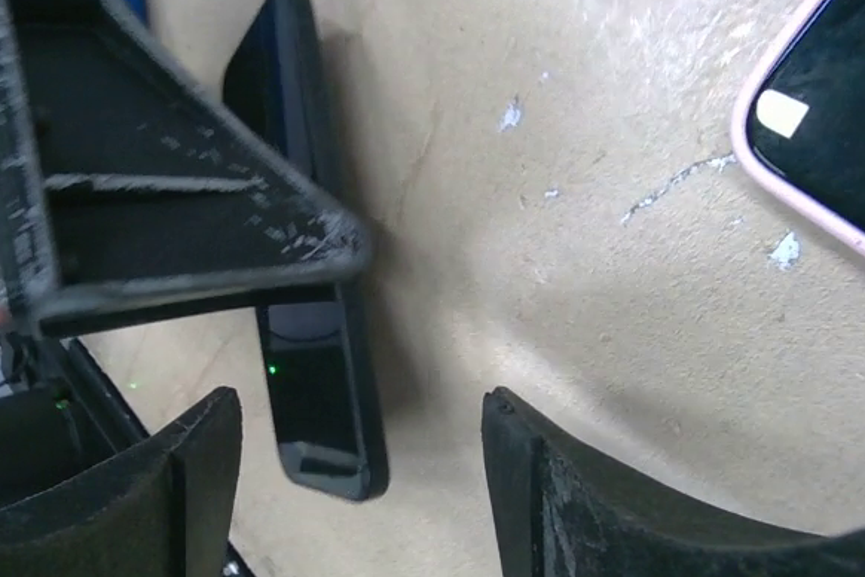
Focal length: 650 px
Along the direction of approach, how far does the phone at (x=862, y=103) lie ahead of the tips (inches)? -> 0.7 in
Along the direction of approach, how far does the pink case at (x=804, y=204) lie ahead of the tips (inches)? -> 0.4 in
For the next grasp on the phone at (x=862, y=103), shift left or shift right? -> right
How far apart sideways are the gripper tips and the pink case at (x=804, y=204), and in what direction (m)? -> 0.081 m right
